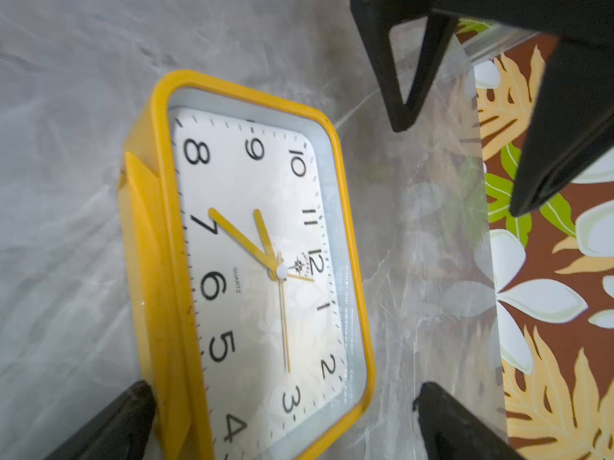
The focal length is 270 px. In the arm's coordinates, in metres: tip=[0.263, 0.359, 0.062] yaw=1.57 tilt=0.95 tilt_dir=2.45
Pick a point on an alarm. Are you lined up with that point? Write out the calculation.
Alarm: at (244, 275)
Spot straight below the gripper: (255, 385)
Gap right in the image: about -0.007 m
Gap up in the image: about 0.040 m
Image right, in the arm's axes = (cos(yaw), sin(yaw)) = (cos(1.57), sin(1.57)) = (0.001, 1.000)
Image up, in the arm's axes = (-sin(yaw), cos(yaw)) = (-1.000, 0.001)
Move = gap right * image right + gap up * image up = -0.007 * (0.001, 1.000) + 0.040 * (-1.000, 0.001) = (-0.040, -0.007) m
Target = tip + move = (0.263, 0.359) + (-0.040, -0.007) = (0.223, 0.352) m
Distance to move = sqrt((-0.040)^2 + (-0.007)^2) = 0.041 m
Lined up (within 0.02 m)? 0.041 >= 0.02, so no
